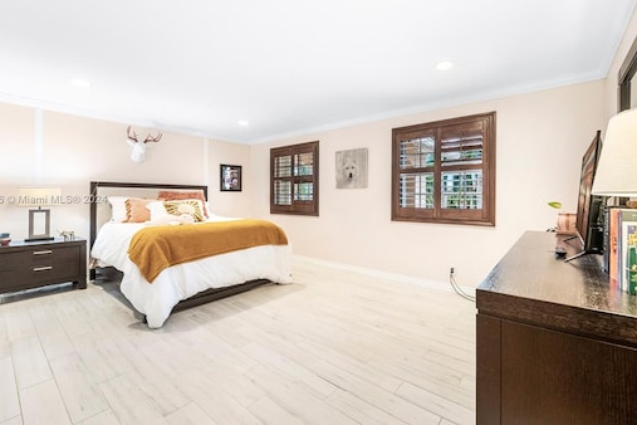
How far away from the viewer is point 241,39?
7.22ft

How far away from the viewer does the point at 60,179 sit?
405 cm

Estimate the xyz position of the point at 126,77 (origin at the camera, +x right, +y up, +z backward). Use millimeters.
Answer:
(-1833, 1322, -2993)

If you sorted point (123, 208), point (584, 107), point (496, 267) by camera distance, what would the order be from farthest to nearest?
point (123, 208) → point (584, 107) → point (496, 267)

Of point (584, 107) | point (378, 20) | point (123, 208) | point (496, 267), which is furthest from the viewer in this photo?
point (123, 208)

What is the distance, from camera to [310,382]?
1.86 meters

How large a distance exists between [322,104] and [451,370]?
3.10m

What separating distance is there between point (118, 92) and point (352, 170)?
9.60ft

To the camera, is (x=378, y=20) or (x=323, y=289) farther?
(x=323, y=289)

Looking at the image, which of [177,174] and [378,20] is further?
[177,174]

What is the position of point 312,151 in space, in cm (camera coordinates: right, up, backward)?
(-7, 103, -486)

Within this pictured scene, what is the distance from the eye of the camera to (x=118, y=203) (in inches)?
166

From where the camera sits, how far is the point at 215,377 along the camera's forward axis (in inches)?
77.1

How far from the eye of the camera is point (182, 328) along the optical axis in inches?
105

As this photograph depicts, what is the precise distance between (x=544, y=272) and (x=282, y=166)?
4.85 m

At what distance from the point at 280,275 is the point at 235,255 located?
69 centimetres

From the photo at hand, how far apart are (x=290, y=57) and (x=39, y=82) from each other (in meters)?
2.66

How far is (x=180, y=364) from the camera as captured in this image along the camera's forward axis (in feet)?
6.98

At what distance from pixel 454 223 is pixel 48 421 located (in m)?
3.50

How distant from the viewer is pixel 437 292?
132 inches

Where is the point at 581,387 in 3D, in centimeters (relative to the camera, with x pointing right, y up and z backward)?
(61, -40, -63)

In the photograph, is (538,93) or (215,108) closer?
(538,93)

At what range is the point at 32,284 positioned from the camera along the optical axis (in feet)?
11.3
